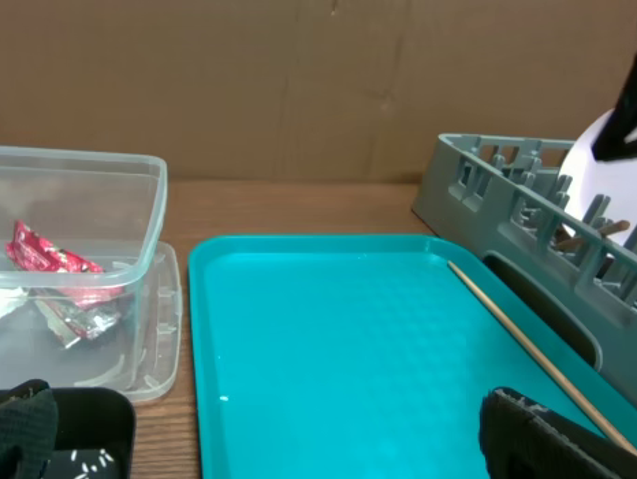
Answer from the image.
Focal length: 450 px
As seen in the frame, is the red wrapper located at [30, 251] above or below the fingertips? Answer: above
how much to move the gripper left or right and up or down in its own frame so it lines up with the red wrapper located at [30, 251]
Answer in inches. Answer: 8 inches left and 4 inches down
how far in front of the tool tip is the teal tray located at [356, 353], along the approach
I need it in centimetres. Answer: 20 centimetres
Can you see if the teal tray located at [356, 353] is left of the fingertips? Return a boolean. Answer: false
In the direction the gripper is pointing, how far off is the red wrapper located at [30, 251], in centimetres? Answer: 26 centimetres
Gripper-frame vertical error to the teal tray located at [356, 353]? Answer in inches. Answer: 6 inches down
